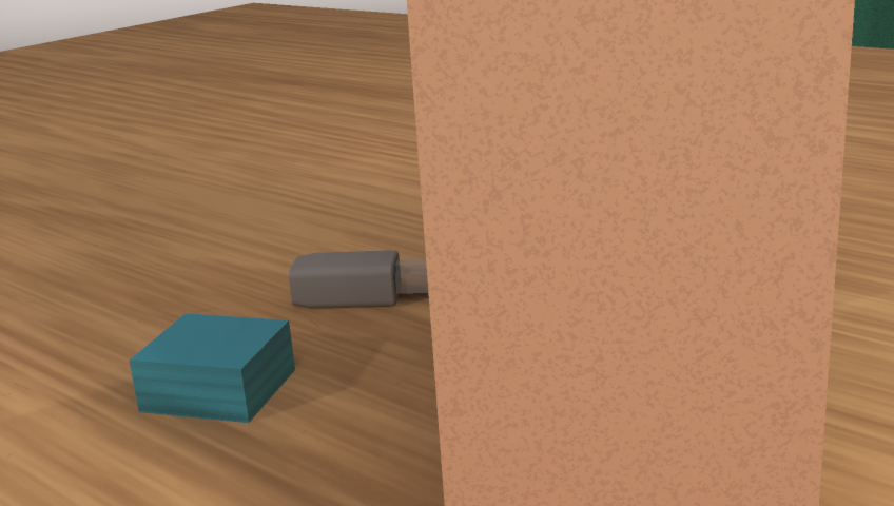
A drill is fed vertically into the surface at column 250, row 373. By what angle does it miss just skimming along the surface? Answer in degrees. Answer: 0
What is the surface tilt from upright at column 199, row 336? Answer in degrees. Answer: 90
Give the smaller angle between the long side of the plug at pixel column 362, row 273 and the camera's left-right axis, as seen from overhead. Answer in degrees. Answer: 4
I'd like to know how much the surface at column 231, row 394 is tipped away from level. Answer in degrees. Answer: 90
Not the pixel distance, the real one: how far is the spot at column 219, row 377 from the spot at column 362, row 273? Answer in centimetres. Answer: 7.7
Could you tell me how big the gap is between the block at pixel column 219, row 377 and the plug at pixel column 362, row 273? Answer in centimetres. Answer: 4.0
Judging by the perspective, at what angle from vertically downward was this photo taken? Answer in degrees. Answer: 69
